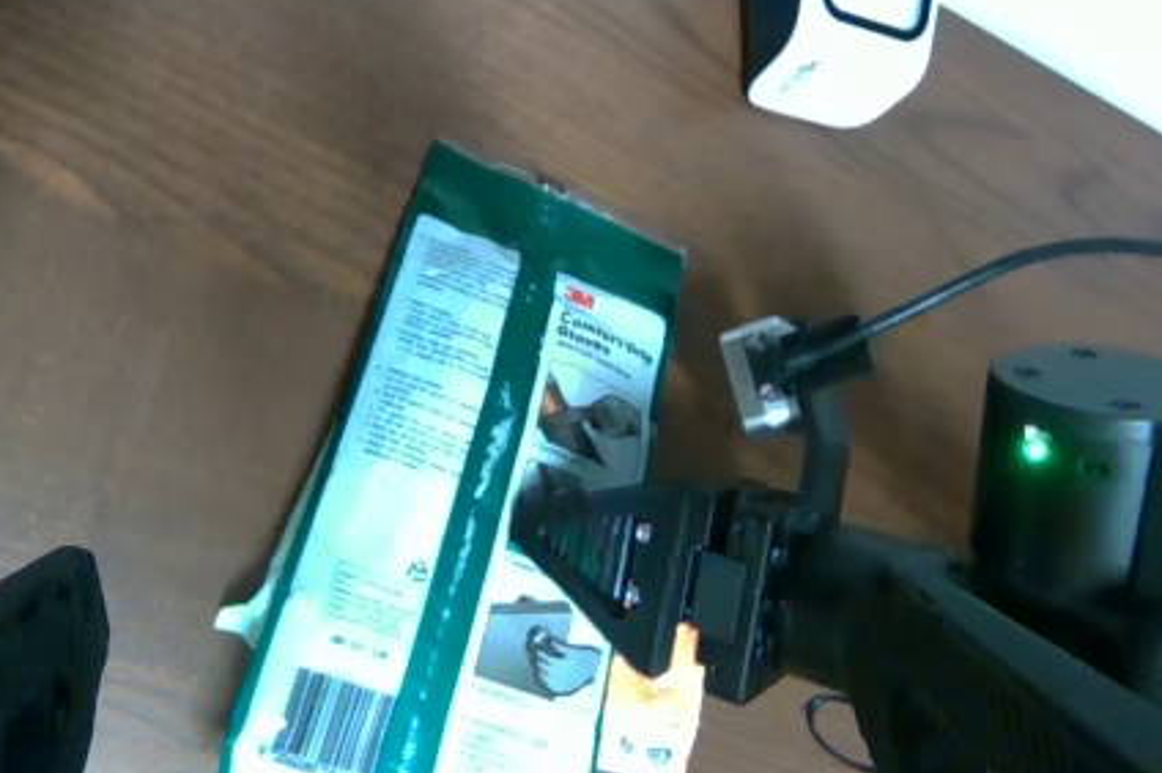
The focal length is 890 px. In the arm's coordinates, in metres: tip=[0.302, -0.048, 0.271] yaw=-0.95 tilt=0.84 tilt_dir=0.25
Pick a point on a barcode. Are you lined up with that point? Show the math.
Barcode: at (335, 716)
Going straight down, the gripper lands at: (192, 572)
Offset right in the picture ≈ 0.054 m
Offset up in the picture ≈ -0.051 m
Picture right, in the arm's axes = (cos(yaw), sin(yaw)) = (cos(-0.95), sin(-0.95)) = (0.582, -0.813)
Picture up, in the arm's axes = (-sin(yaw), cos(yaw)) = (0.813, 0.582)
Move = offset right · picture right + offset up · picture up = 0.054 · (0.582, -0.813) + (-0.051) · (0.813, 0.582) = (-0.010, -0.074) m
Goal = tip + move = (0.302, -0.048) + (-0.010, -0.074) = (0.292, -0.122) m
Length of the move = √((-0.010)² + (-0.074)²) = 0.075 m
Lined up (within 0.02 m)? 0.075 ≥ 0.02, so no
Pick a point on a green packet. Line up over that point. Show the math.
Green packet: at (434, 664)
Going straight down, the gripper lands at: (192, 572)
Offset right in the picture ≈ 0.091 m
Offset up in the picture ≈ -0.033 m
Picture right, in the arm's axes = (cos(yaw), sin(yaw)) = (cos(-0.95), sin(-0.95)) = (0.582, -0.813)
Picture up, in the arm's axes = (-sin(yaw), cos(yaw)) = (0.813, 0.582)
Move = offset right · picture right + offset up · picture up = 0.091 · (0.582, -0.813) + (-0.033) · (0.813, 0.582) = (0.026, -0.093) m
Goal = tip + move = (0.302, -0.048) + (0.026, -0.093) = (0.328, -0.141) m
Length of the move = √(0.026² + (-0.093)²) = 0.097 m
Already lined up (within 0.02 m)? 0.097 ≥ 0.02, so no
